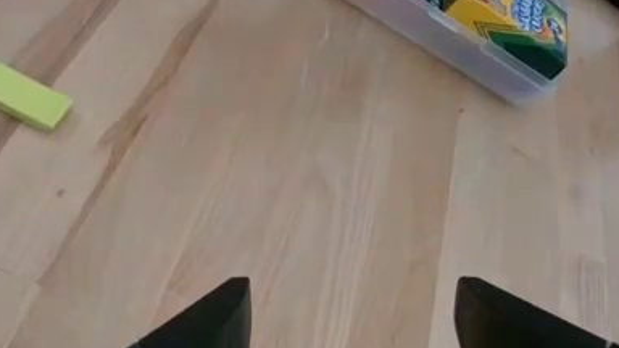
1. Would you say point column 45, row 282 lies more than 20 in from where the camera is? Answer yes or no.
no
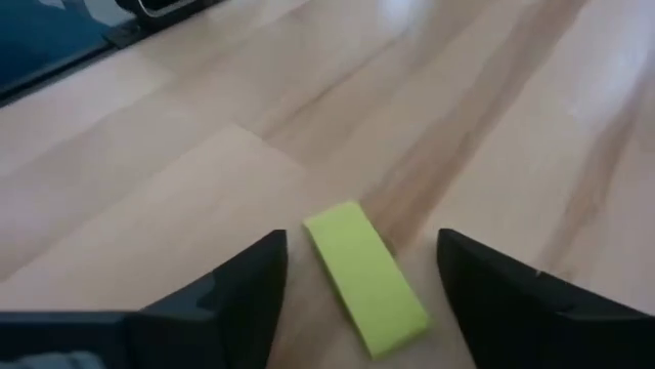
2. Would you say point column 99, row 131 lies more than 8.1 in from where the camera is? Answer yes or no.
no
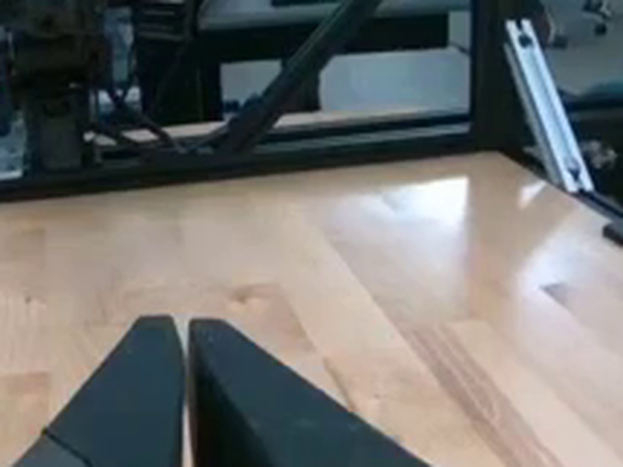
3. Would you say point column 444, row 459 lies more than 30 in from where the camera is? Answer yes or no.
no
